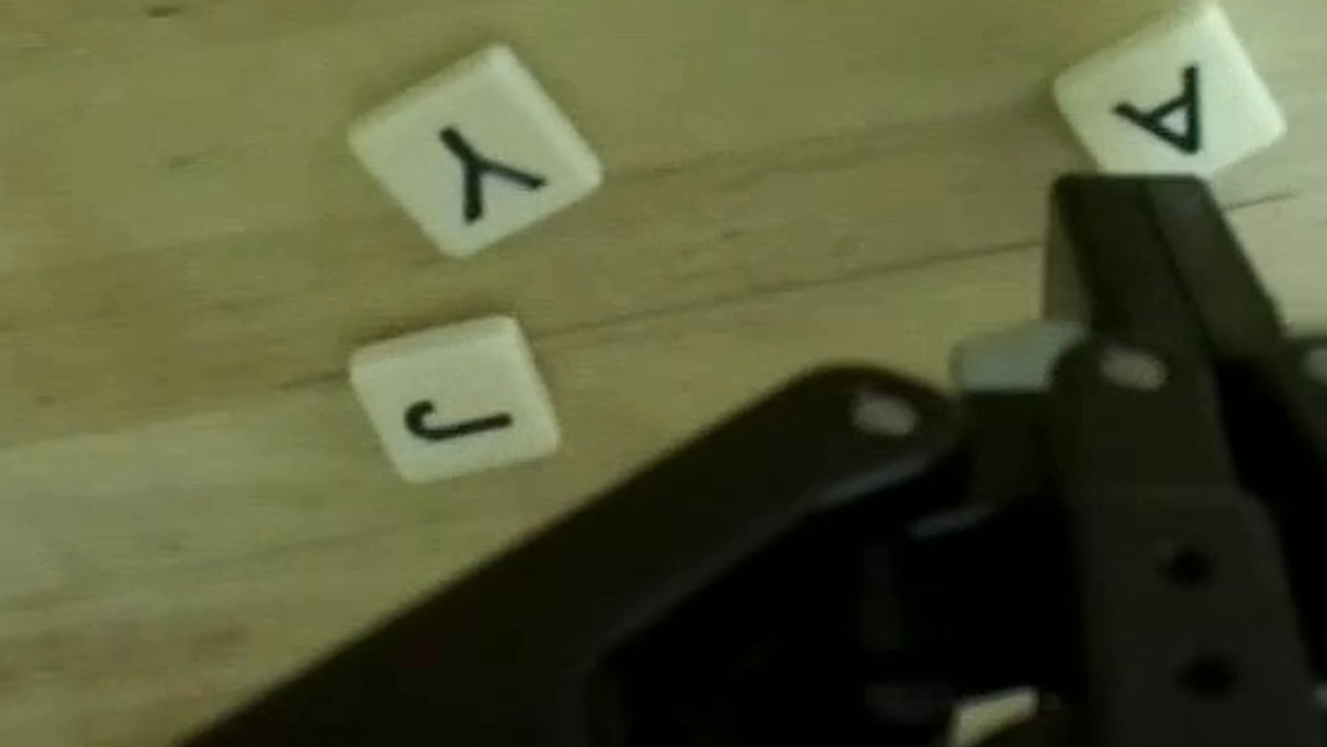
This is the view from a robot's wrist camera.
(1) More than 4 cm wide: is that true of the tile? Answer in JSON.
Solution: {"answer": false}
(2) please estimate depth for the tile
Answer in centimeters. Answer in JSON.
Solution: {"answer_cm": 18.5}
